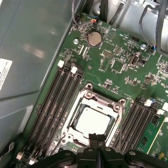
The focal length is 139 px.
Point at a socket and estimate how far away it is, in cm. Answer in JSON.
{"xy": [103, 98], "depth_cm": 20.6}
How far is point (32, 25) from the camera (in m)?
0.113
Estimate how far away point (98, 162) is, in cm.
10.5
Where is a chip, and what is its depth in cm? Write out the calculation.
Pixel: (93, 120)
Edges: (78, 118), (105, 130)
Size in the image = sqrt((105 - 78)**2 + (130 - 118)**2) = 30 px
True size ~ 4.4 cm
Distance = focal length * true size / size in the image = 139 * 4.4 / 30 = 20.4 cm
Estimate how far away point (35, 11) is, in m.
0.108
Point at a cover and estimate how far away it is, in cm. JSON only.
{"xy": [71, 120], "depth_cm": 20.7}
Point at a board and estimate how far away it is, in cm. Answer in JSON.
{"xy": [116, 45], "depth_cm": 20.8}
